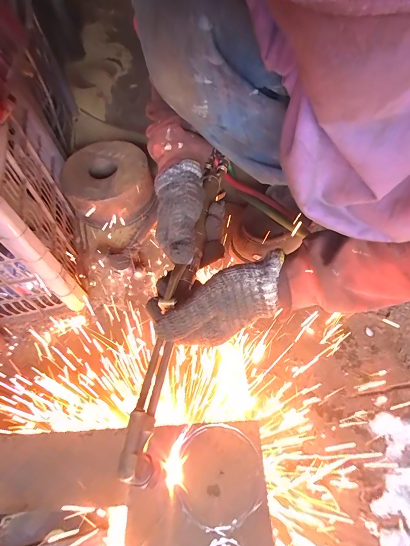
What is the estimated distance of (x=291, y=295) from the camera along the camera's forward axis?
309 millimetres

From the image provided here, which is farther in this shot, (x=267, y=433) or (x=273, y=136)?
(x=267, y=433)

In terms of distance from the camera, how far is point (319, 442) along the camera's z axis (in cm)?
37.8

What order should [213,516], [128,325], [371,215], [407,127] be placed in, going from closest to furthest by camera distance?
[407,127] → [371,215] → [213,516] → [128,325]

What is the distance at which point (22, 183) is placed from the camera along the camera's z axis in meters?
0.395

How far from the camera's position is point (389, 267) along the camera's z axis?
28.1 cm

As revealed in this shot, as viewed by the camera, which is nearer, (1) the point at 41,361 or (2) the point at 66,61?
(1) the point at 41,361

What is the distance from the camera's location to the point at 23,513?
0.318 meters

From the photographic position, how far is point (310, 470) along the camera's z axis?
1.165 ft

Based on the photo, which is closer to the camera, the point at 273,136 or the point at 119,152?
the point at 273,136

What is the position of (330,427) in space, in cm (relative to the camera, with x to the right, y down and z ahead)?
(15.8, 19.5, 38.7)

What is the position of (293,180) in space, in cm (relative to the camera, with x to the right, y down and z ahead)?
(7.1, -7.5, 24.8)

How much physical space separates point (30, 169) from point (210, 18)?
0.345 meters

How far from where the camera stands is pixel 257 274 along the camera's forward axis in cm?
30.6

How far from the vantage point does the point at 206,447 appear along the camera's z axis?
33.6 centimetres

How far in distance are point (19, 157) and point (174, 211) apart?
0.753 ft

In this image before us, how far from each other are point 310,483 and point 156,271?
372 mm

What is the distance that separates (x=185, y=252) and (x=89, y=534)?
29.9cm

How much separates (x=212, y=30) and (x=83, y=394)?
1.422 ft

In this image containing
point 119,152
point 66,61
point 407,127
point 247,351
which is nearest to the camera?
point 407,127

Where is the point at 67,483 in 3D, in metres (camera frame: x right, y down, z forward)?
(-0.147, 0.225, 0.329)

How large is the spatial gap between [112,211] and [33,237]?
0.192 metres

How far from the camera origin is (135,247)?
0.548 metres
